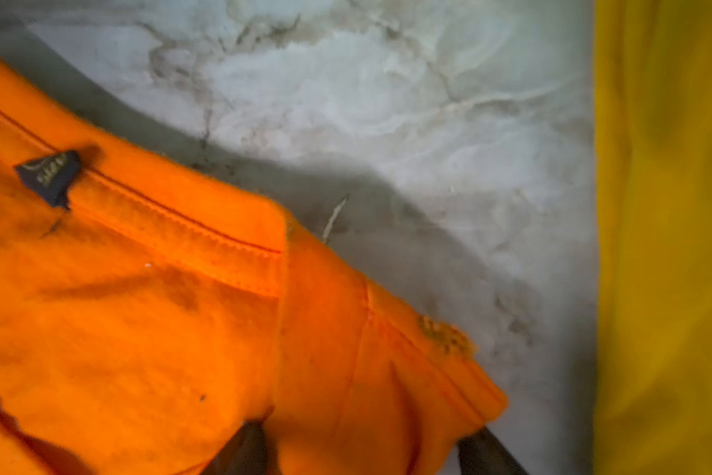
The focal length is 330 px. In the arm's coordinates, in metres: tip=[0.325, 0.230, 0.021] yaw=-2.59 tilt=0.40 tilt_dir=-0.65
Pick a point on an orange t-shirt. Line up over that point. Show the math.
Orange t-shirt: pixel (129, 324)
Where the gripper would land: (370, 426)
Error right in the picture ≈ -0.064 m
Error up in the picture ≈ 0.032 m
Picture right, in the arm's axes = (cos(yaw), sin(yaw)) = (cos(-2.59), sin(-2.59)) = (-0.852, -0.524)
Picture up, in the arm's axes = (-sin(yaw), cos(yaw)) = (0.524, -0.852)
Move = error right × picture right + error up × picture up = -0.064 × (-0.852, -0.524) + 0.032 × (0.524, -0.852) = (0.071, 0.006) m
Target = tip + move = (0.325, 0.230) + (0.071, 0.006) = (0.396, 0.236) m
Distance to move = √(0.071² + 0.006²) = 0.071 m
Already lined up (within 0.02 m)? 0.071 ≥ 0.02, so no
